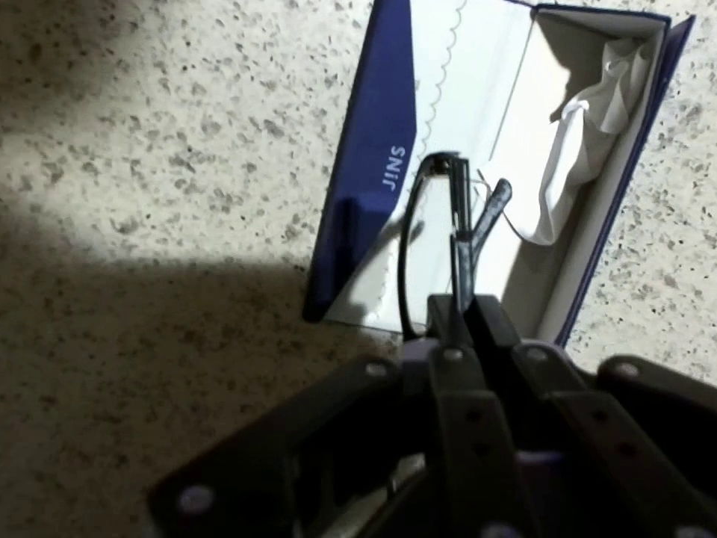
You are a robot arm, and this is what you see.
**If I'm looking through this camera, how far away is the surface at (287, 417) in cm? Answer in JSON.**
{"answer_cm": 10.4}

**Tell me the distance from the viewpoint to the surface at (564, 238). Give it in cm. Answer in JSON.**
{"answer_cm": 28.0}

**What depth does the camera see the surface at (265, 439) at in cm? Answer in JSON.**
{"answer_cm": 9.7}

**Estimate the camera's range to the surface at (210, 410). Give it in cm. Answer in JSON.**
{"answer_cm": 30.7}

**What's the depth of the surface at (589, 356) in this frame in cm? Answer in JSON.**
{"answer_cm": 31.3}

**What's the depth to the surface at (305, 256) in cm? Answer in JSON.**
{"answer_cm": 28.0}

